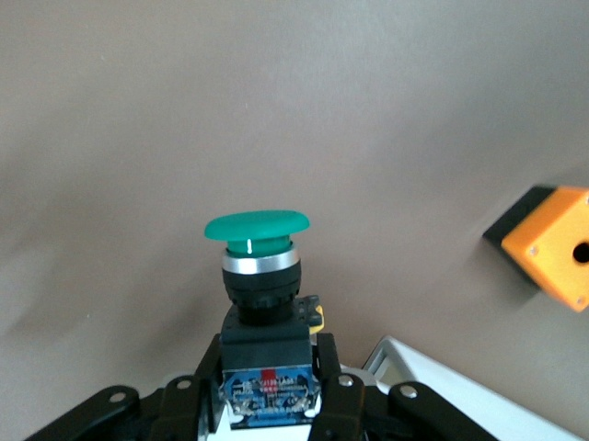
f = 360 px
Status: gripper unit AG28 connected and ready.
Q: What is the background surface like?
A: It is a plain, smooth, greyish-beige surface with soft shadows.
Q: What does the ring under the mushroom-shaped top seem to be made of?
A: Shiny silver metal
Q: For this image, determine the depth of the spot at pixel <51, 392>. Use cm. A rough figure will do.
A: 36 cm
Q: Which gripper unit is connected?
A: AG28
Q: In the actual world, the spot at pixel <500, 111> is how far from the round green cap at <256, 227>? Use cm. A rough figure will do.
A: 31 cm
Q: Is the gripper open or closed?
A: The gripper is closed around the push-button part.
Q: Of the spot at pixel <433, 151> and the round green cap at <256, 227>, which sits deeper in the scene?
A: the spot at pixel <433, 151>
